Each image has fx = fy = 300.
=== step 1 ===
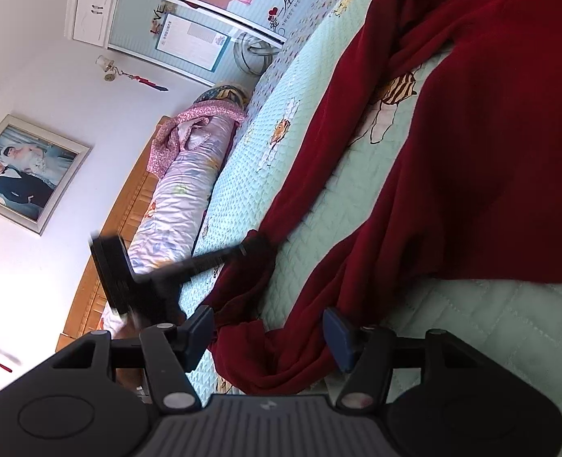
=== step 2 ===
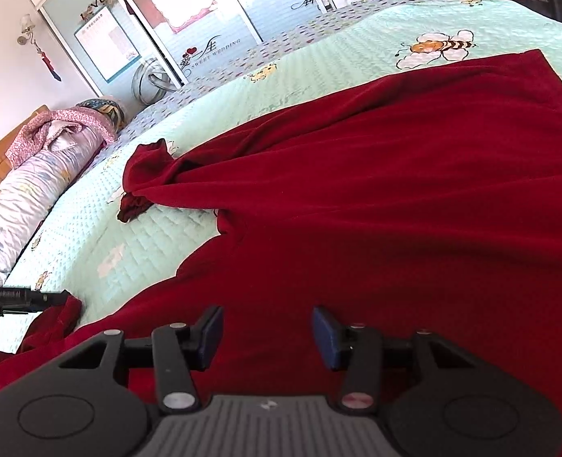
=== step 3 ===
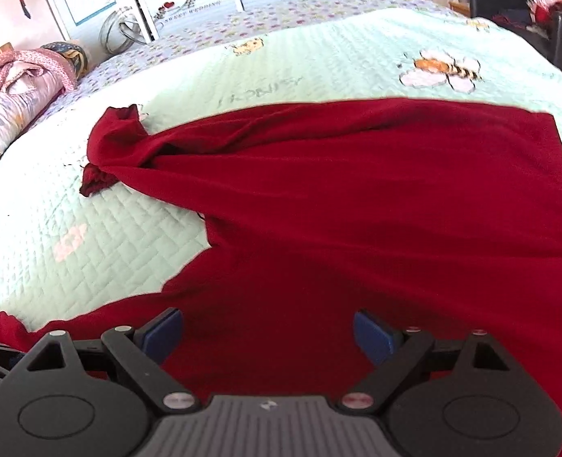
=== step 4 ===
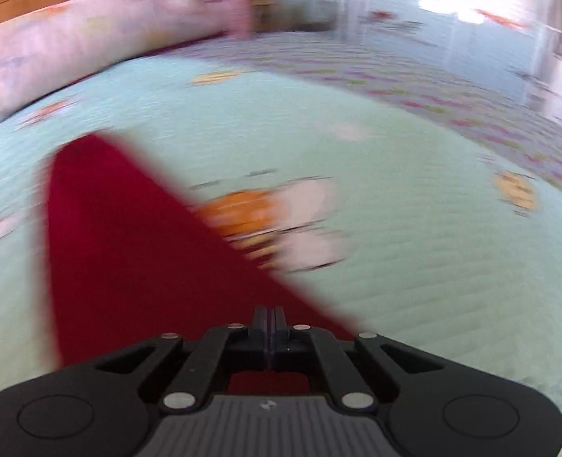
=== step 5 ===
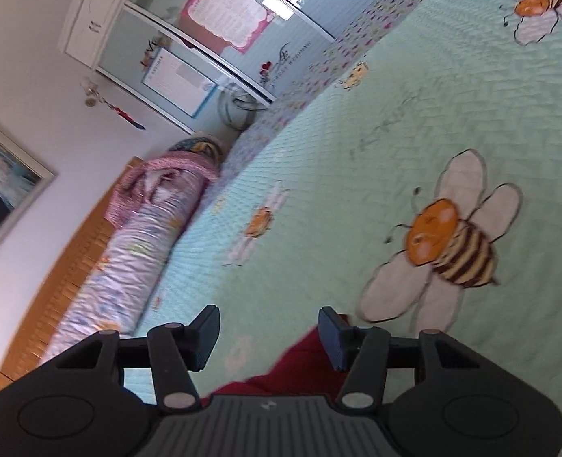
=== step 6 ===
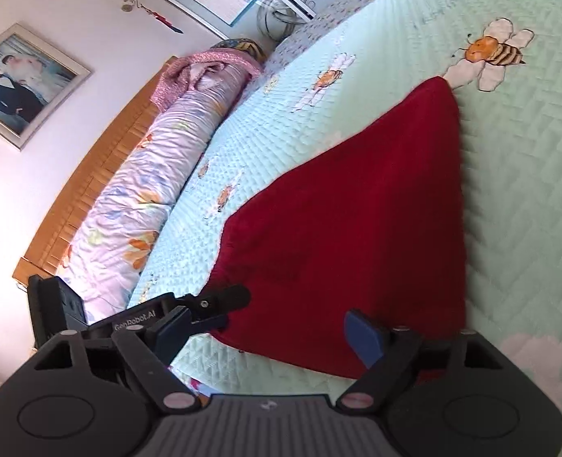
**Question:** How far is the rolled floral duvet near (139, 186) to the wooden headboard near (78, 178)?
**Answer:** roughly 1.9 ft

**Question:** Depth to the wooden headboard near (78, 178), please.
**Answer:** roughly 4.2 ft

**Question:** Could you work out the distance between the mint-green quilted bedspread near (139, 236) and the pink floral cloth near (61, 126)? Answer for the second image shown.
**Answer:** roughly 4.0 ft

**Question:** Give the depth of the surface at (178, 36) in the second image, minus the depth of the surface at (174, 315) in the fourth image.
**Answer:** 5.7 ft

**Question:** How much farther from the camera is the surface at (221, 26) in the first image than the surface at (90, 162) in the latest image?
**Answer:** 2.3 ft

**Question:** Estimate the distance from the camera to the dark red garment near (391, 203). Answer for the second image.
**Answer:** roughly 0.5 ft

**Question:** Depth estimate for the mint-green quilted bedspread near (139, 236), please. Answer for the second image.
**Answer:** roughly 1.1 ft

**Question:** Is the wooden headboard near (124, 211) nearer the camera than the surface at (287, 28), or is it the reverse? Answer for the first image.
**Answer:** the wooden headboard near (124, 211)

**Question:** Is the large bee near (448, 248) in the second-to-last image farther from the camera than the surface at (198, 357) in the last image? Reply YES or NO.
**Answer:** NO

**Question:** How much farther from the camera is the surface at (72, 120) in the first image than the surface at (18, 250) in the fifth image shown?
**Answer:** 1.8 ft

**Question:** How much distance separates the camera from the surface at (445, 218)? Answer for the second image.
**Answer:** roughly 0.5 ft

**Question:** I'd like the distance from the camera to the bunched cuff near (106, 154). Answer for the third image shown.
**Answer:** roughly 1.0 ft

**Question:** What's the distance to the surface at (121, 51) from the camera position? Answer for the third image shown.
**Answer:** roughly 6.0 ft

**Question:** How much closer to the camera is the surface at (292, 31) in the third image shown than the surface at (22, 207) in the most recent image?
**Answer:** 1.7 ft

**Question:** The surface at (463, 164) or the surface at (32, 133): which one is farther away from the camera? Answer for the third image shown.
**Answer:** the surface at (32, 133)

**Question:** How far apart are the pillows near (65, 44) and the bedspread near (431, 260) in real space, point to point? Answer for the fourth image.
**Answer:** roughly 2.8 ft

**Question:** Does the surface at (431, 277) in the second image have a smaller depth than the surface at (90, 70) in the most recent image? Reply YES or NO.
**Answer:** YES

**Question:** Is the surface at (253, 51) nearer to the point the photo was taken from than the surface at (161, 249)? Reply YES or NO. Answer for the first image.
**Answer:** NO

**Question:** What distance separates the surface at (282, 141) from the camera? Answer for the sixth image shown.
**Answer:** roughly 1.8 ft

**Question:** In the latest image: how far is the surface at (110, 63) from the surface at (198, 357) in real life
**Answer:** roughly 6.9 ft

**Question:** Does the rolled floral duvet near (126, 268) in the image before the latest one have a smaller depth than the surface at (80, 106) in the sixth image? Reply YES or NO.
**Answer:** YES

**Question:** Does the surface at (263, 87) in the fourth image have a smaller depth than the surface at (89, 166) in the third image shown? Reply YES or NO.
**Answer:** NO

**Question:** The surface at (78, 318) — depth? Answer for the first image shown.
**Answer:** roughly 4.1 ft

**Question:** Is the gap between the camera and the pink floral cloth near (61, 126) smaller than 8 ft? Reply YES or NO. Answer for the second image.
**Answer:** YES

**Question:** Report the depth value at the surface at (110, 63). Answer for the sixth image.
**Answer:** roughly 5.3 ft

